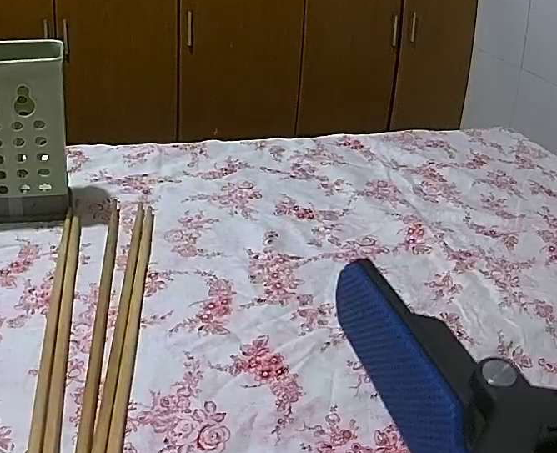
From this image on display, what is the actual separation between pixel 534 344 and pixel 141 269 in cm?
29.9

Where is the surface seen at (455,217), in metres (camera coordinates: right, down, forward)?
(0.176, -0.002, 0.487)

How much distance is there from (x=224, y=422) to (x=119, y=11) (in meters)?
1.397

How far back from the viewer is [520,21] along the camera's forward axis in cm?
159.9

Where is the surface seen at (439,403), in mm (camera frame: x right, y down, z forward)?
(31, 33, 88)

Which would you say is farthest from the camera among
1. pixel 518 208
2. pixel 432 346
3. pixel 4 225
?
pixel 518 208

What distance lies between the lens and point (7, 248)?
0.361m

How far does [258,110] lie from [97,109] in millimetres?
535

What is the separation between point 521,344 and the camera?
33.6 centimetres

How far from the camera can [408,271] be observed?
405 mm

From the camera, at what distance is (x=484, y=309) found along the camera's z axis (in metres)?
0.369

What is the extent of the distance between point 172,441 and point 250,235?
211 mm

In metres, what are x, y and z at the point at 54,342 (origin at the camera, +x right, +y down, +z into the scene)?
(-0.132, 0.076, 0.291)

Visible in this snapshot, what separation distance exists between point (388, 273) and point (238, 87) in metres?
1.341

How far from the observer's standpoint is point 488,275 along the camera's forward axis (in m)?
0.404

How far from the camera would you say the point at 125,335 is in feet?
1.014

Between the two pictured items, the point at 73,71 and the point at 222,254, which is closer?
the point at 222,254

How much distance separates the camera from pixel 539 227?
48.0cm

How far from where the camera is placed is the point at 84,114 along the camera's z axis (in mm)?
1508

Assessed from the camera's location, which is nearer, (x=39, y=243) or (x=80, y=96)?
(x=39, y=243)

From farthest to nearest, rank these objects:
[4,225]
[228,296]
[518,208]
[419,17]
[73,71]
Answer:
[419,17] → [73,71] → [518,208] → [4,225] → [228,296]

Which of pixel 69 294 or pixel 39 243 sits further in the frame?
pixel 39 243

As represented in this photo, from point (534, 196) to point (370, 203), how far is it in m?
0.220
